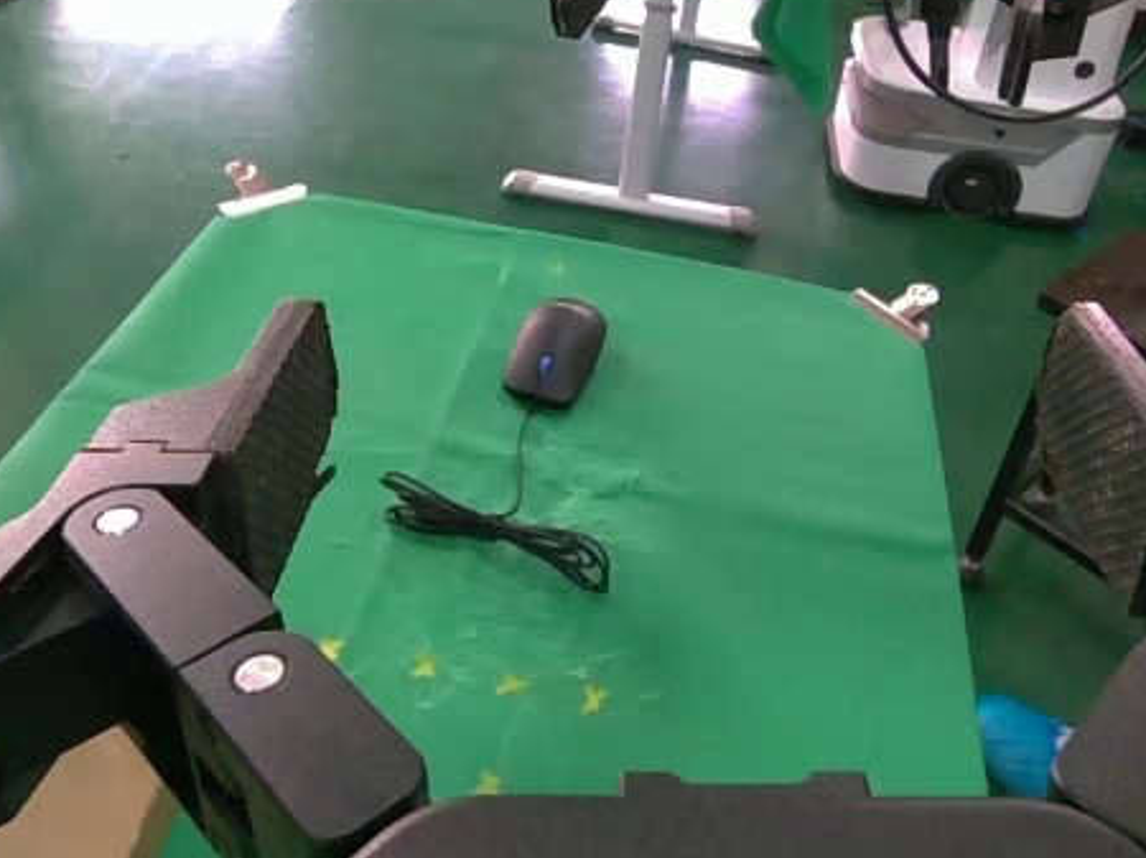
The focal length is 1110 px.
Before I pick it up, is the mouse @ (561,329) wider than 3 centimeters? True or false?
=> True.
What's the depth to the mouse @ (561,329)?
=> Close to 814 millimeters.
